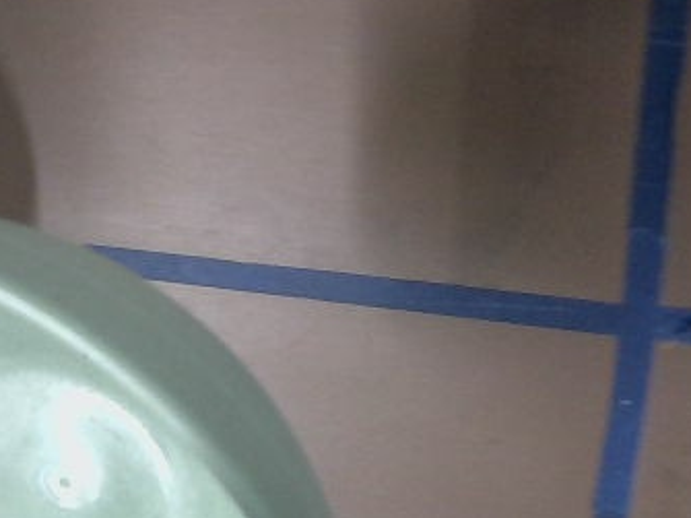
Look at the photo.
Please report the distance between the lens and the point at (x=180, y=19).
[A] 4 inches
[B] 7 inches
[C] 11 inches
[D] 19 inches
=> [C] 11 inches
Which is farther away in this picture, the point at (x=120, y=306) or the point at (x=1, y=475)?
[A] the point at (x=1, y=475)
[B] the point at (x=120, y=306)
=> [A] the point at (x=1, y=475)
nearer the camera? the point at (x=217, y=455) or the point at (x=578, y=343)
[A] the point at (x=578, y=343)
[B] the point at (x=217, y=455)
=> [B] the point at (x=217, y=455)
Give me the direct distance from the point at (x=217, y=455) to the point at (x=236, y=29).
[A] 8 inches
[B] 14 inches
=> [A] 8 inches
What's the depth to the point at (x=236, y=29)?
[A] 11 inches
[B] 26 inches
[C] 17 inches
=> [A] 11 inches
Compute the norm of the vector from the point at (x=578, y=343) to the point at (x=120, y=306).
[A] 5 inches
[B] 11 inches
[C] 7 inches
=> [C] 7 inches
